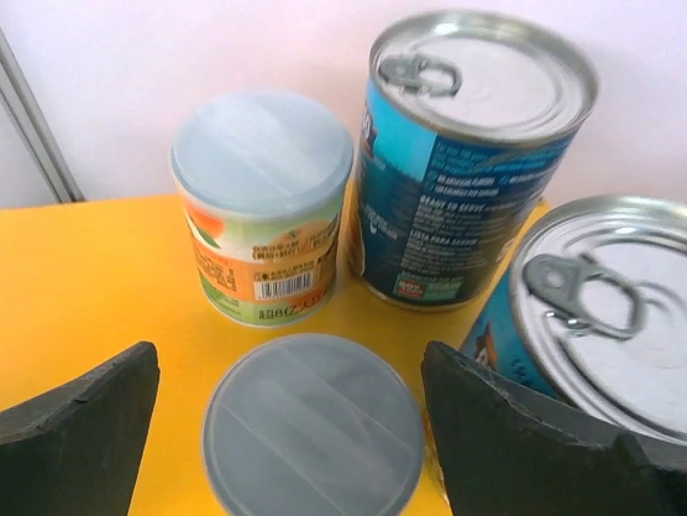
Q1. If a vertical line is drawn on the image halfway between the small pale-lidded can @ x=314, y=430 and the Progresso can @ x=480, y=98, is the Progresso can @ x=480, y=98 to its left or right?
A1. right

Q2. Should I advise someone starting from the Progresso can @ x=480, y=98 to search to the left in the image for the small pale-lidded can @ x=314, y=430?
A2. yes

